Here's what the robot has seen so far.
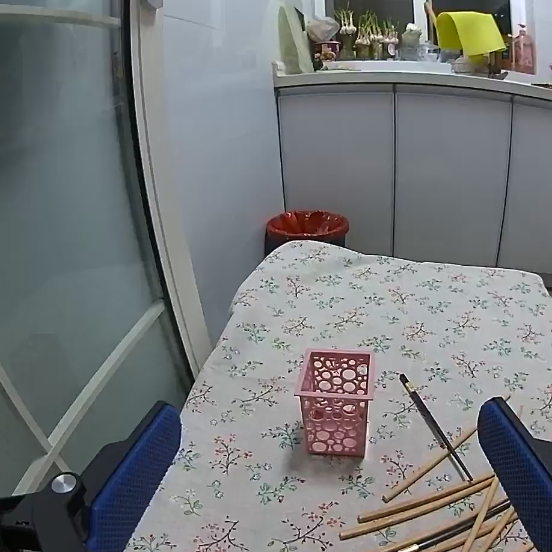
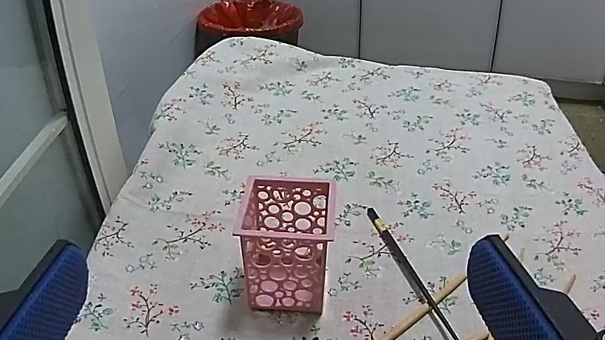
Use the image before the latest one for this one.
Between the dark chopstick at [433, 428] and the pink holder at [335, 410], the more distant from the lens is the dark chopstick.
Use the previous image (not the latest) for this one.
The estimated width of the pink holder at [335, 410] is 0.07 m.
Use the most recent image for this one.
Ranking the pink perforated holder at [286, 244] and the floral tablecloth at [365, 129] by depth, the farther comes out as the floral tablecloth.
